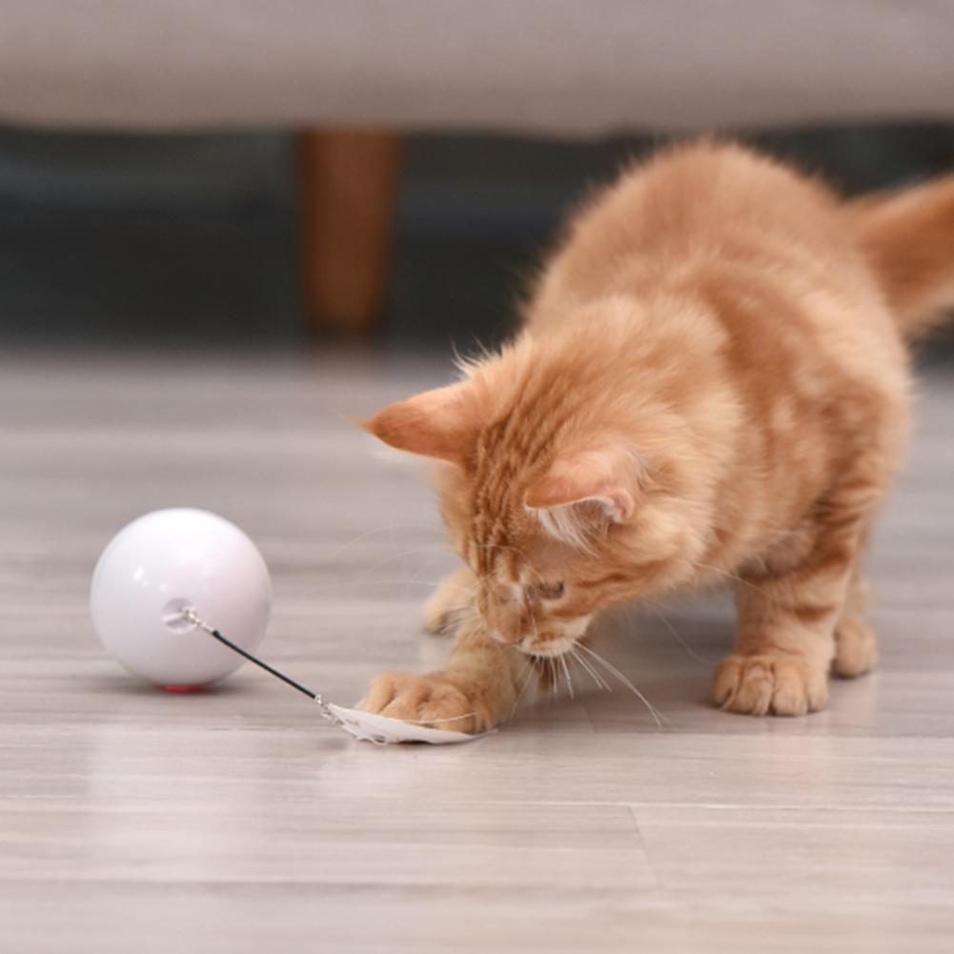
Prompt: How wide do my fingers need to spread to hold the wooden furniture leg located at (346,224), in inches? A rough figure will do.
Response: 2

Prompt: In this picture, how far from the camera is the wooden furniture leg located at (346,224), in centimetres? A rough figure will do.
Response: 150

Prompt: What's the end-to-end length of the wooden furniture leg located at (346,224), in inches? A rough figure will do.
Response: 5

